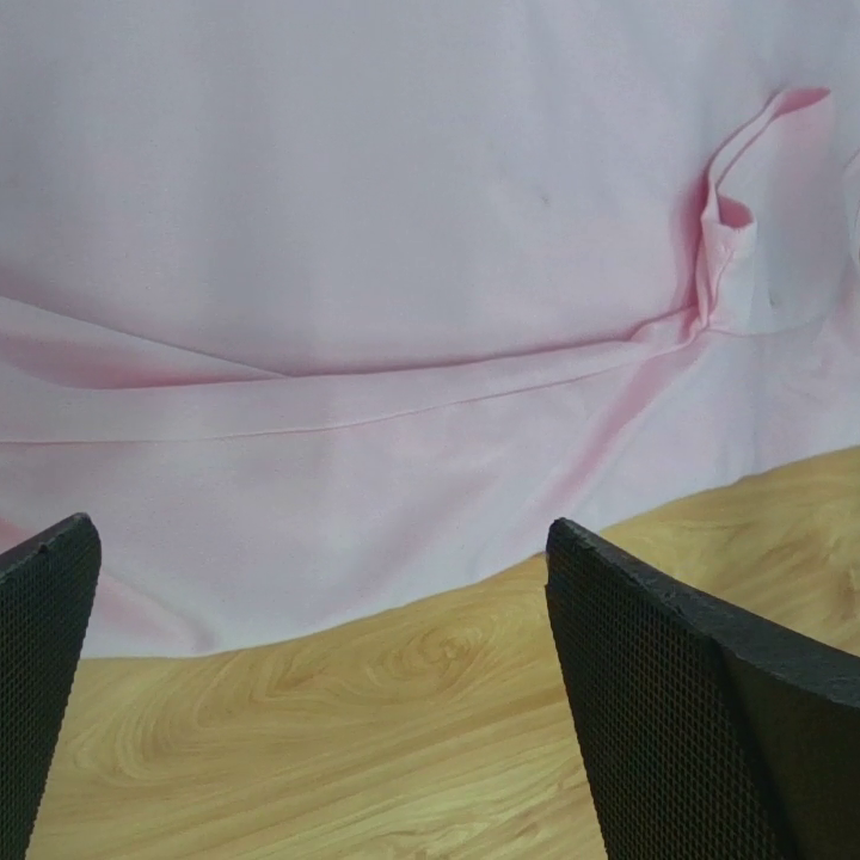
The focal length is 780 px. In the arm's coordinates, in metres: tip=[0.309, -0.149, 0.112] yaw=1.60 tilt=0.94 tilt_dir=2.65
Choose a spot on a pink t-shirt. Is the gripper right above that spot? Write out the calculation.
Pink t-shirt: pixel (337, 284)
Going straight down, the gripper lands at: (129, 470)
Gap right in the picture ≈ 0.074 m
Gap up in the picture ≈ 0.059 m
Picture right, in the arm's axes = (cos(yaw), sin(yaw)) = (cos(1.60), sin(1.60)) = (-0.029, 1.000)
Picture up, in the arm's axes = (-sin(yaw), cos(yaw)) = (-1.000, -0.029)
Move = gap right × picture right + gap up × picture up = 0.074 × (-0.029, 1.000) + 0.059 × (-1.000, -0.029) = (-0.061, 0.072) m
Target = tip + move = (0.309, -0.149) + (-0.061, 0.072) = (0.248, -0.077) m
Distance to move = √((-0.061)² + 0.072²) = 0.094 m
Lined up (within 0.02 m)? 0.094 ≥ 0.02, so no
